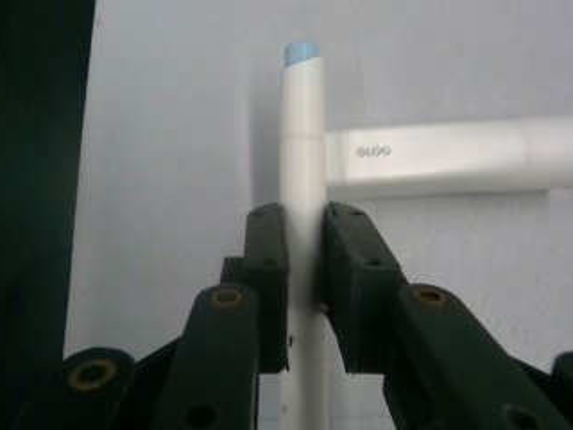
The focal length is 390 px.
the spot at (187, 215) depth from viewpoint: 14.0 cm.
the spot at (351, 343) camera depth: 7.8 cm.
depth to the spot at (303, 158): 9.8 cm.
